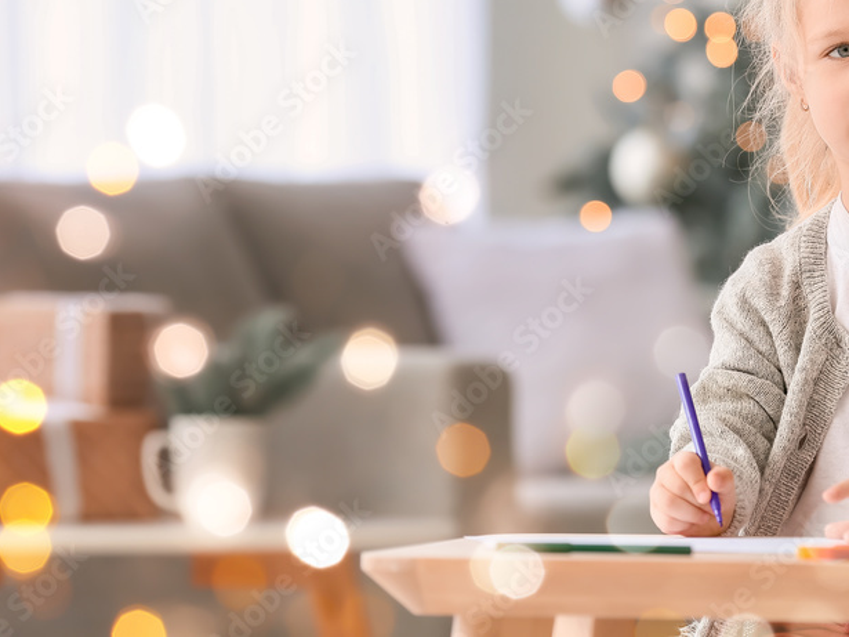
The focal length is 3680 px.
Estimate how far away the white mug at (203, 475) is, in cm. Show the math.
Opposite edges: (142, 475), (266, 475)
Actual size ≈ 13.3 cm
Size in the image = 266 - 142 = 124 px
Depth = focal length · actual size / size in the image = 3680 · 13.3 / 124 = 394.7 cm
